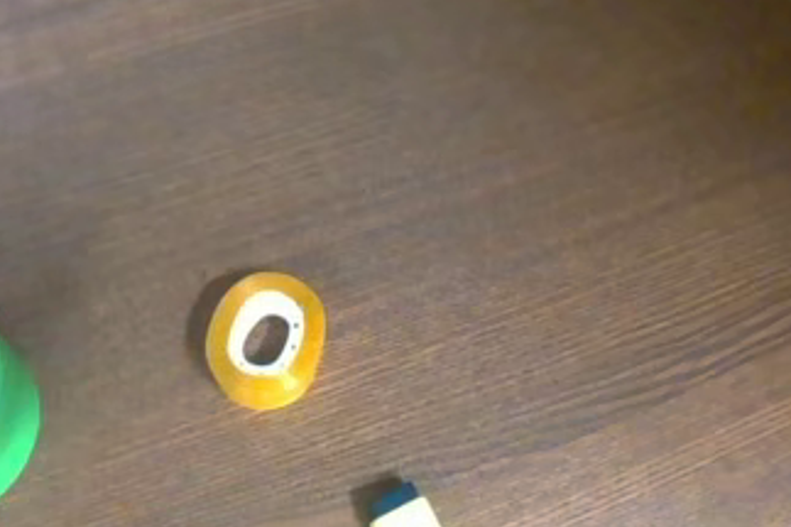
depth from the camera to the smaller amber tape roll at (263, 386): 34.1 cm
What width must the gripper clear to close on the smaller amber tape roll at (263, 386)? 5.0 cm
